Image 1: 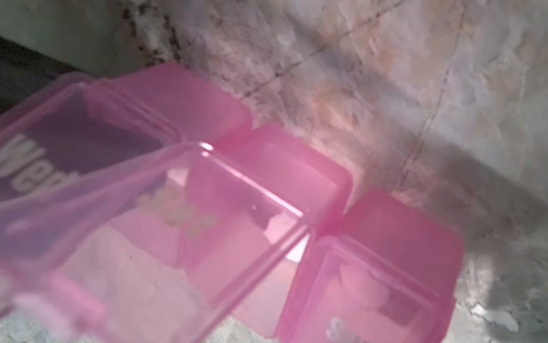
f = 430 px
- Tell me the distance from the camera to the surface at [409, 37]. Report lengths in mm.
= 84
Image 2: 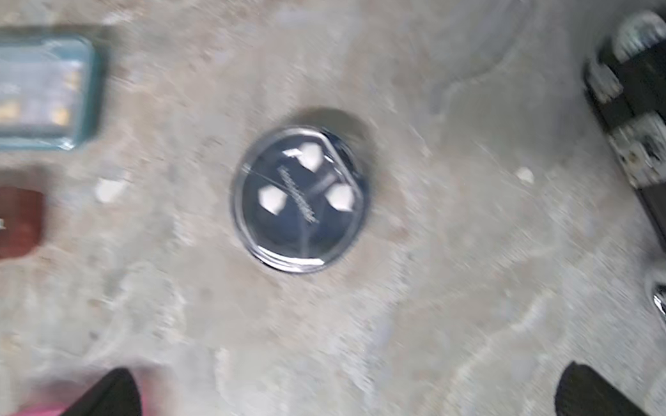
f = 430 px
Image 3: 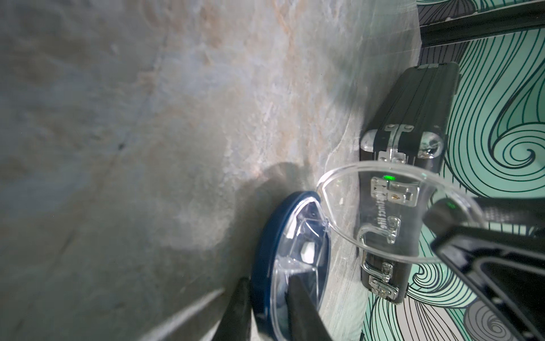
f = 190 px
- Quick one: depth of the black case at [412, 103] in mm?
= 206
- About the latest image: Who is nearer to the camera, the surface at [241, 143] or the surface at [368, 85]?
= surface at [241, 143]
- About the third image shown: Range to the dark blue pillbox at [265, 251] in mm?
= 91
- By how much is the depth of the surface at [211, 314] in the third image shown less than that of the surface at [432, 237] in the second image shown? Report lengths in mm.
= 154
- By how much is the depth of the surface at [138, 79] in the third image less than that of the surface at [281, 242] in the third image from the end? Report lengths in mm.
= 40
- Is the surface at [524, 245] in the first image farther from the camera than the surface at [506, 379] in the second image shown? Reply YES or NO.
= NO.
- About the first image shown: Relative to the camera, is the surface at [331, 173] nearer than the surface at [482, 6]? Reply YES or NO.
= NO.
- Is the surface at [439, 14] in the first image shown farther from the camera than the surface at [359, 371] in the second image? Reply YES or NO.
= NO.
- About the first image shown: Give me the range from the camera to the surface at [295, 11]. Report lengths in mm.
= 96
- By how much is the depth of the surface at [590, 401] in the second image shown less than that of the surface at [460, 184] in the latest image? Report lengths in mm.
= 336
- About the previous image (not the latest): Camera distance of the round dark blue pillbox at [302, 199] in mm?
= 249
